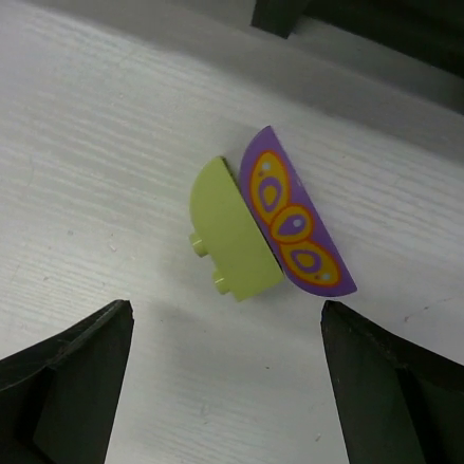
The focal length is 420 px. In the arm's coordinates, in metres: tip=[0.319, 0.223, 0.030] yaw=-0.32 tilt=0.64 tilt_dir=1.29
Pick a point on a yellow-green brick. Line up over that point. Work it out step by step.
Yellow-green brick: at (230, 235)
Spot straight below the gripper: (227, 287)
Gap right in the image ≈ 0.002 m
Gap up in the image ≈ 0.026 m
Image right, in the arm's axes = (cos(yaw), sin(yaw)) = (cos(-0.32), sin(-0.32)) = (0.949, -0.315)
Image up, in the arm's axes = (-sin(yaw), cos(yaw)) = (0.315, 0.949)
Move = gap right * image right + gap up * image up = 0.002 * (0.949, -0.315) + 0.026 * (0.315, 0.949) = (0.010, 0.024) m
New position = tip + move = (0.319, 0.223) + (0.010, 0.024) = (0.329, 0.247) m
Distance to move = sqrt(0.010^2 + 0.024^2) = 0.026 m
Lined up already (within 0.02 m)? 0.026 >= 0.02, so no
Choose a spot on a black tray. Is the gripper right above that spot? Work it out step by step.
Black tray: at (387, 37)
Spot straight below the gripper: (227, 287)
Gap right in the image ≈ 0.056 m
Gap up in the image ≈ 0.093 m
Image right, in the arm's axes = (cos(yaw), sin(yaw)) = (cos(-0.32), sin(-0.32)) = (0.949, -0.315)
Image up, in the arm's axes = (-sin(yaw), cos(yaw)) = (0.315, 0.949)
Move = gap right * image right + gap up * image up = 0.056 * (0.949, -0.315) + 0.093 * (0.315, 0.949) = (0.082, 0.071) m
New position = tip + move = (0.319, 0.223) + (0.082, 0.071) = (0.401, 0.294) m
Distance to move = sqrt(0.082^2 + 0.071^2) = 0.108 m
Lined up (within 0.02 m)? 0.108 >= 0.02, so no
